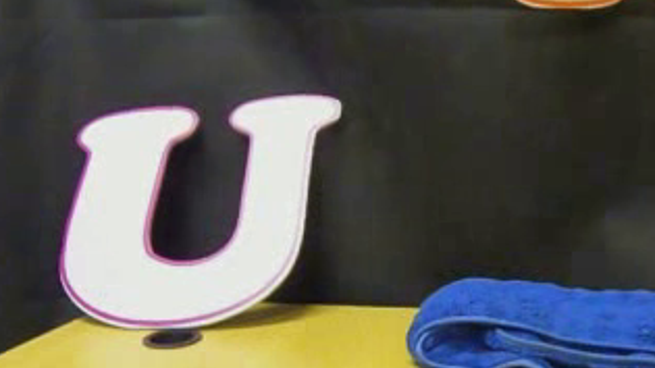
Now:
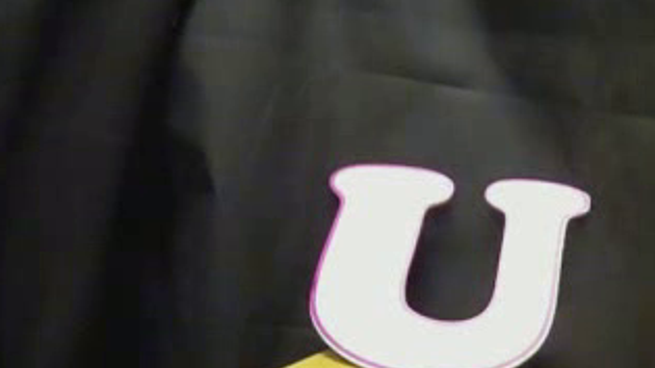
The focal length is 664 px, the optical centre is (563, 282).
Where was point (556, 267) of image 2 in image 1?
[305, 182]
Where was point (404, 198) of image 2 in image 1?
[146, 140]
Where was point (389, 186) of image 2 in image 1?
[133, 131]
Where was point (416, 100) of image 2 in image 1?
[155, 38]
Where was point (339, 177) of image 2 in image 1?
[86, 132]
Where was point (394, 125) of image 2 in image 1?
[134, 68]
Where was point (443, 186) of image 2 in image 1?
[187, 120]
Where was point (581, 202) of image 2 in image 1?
[330, 110]
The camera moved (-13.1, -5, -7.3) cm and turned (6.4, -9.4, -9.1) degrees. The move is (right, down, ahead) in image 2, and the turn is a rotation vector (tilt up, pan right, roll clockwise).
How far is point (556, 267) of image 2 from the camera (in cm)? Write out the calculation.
Same point in image 1: (305, 182)
Lens distortion: too large to triangulate
Depth ≈ 75.9 cm
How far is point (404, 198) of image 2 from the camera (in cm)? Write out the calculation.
Same point in image 1: (146, 140)
Lens distortion: too large to triangulate
Depth ≈ 76.7 cm
